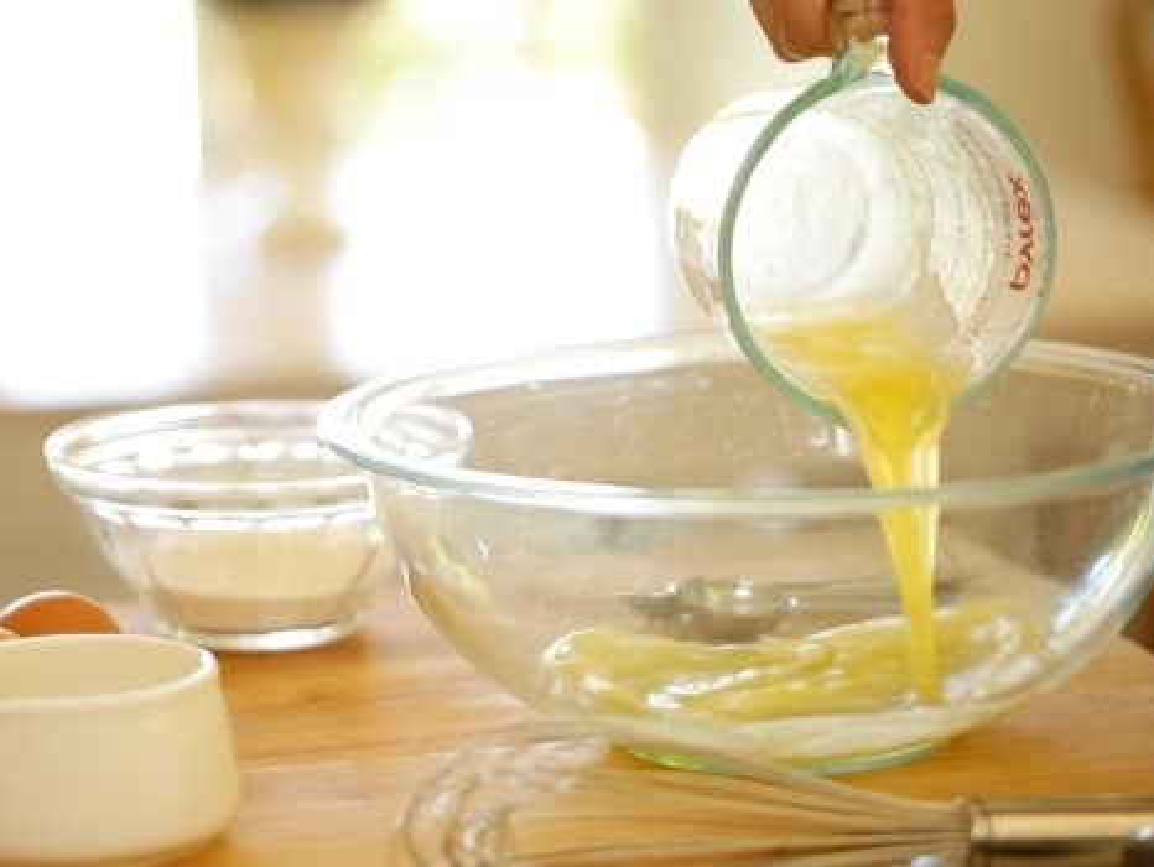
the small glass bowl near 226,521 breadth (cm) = 16
